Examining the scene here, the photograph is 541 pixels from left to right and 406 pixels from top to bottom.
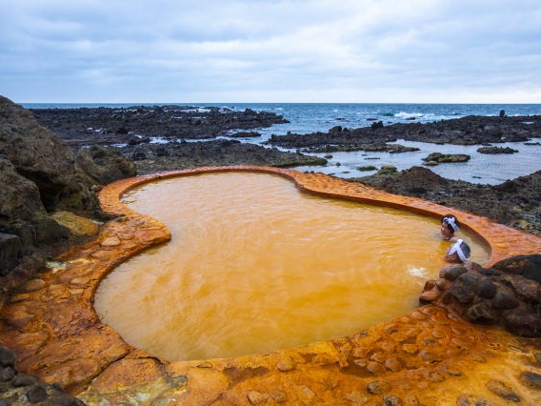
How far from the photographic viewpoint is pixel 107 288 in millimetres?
4441

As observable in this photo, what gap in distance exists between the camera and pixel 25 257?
14.2ft

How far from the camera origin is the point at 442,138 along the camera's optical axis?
2125cm

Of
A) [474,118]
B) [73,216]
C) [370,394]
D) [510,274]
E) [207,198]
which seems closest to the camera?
[370,394]

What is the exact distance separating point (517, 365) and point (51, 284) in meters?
4.56

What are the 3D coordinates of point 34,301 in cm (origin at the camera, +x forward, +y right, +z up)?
(381, -238, -100)

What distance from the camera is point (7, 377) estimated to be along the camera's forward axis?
7.53 ft

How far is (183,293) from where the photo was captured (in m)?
4.23

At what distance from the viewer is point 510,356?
113 inches

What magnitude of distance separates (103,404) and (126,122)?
3321cm

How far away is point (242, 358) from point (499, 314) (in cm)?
237

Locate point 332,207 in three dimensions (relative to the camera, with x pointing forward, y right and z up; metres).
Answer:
(7.34, 1.25, -0.09)

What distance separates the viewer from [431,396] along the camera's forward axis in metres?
2.47

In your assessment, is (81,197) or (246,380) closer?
(246,380)

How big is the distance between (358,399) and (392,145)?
17372 millimetres

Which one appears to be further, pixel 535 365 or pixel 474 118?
pixel 474 118

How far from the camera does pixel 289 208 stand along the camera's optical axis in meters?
7.26

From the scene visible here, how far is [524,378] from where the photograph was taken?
2621mm

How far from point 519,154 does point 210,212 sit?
1493 centimetres

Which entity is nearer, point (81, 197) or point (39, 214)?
point (39, 214)

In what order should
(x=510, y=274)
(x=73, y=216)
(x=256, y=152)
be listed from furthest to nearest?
1. (x=256, y=152)
2. (x=73, y=216)
3. (x=510, y=274)

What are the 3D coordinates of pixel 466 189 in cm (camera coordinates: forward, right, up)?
(867, 470, 33)

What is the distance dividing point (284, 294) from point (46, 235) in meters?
3.19
